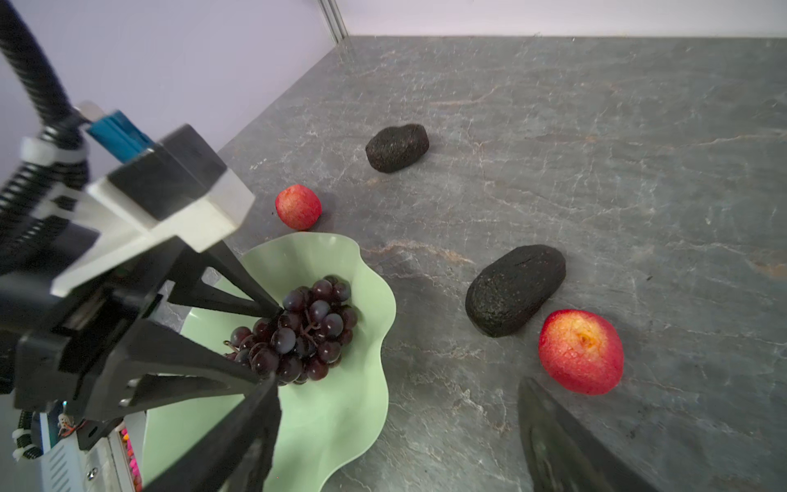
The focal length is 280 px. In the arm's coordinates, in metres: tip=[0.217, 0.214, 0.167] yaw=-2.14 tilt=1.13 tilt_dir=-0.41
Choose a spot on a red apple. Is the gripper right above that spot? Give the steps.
Red apple: at (580, 347)
Going straight down, the gripper lands at: (455, 427)
Offset right in the picture: about 0.091 m
Offset up in the picture: about 0.036 m
Picture right, in the arm's axes = (cos(yaw), sin(yaw)) = (cos(-2.14), sin(-2.14)) = (-0.539, -0.842)
Picture up, in the arm's axes = (-sin(yaw), cos(yaw)) = (0.842, -0.539)
Move = offset right * picture right + offset up * picture up = 0.091 * (-0.539, -0.842) + 0.036 * (0.842, -0.539) = (-0.019, -0.096) m
Target = tip + move = (0.217, 0.214) + (-0.019, -0.096) = (0.198, 0.118) m
Distance to move = sqrt((-0.019)^2 + (-0.096)^2) = 0.098 m
Lined up (within 0.02 m)? 0.098 >= 0.02, so no
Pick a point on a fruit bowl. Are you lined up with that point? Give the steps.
Fruit bowl: at (334, 411)
Going straight down, the gripper lands at: (455, 427)
Offset right in the picture: about -0.103 m
Offset up in the picture: about 0.013 m
Picture right, in the arm's axes = (cos(yaw), sin(yaw)) = (cos(-2.14), sin(-2.14)) = (-0.539, -0.842)
Picture up, in the arm's axes = (-sin(yaw), cos(yaw)) = (0.842, -0.539)
Move = offset right * picture right + offset up * picture up = -0.103 * (-0.539, -0.842) + 0.013 * (0.842, -0.539) = (0.066, 0.080) m
Target = tip + move = (0.217, 0.214) + (0.066, 0.080) = (0.283, 0.294) m
Distance to move = sqrt(0.066^2 + 0.080^2) = 0.104 m
Lined up (within 0.02 m)? 0.104 >= 0.02, so no
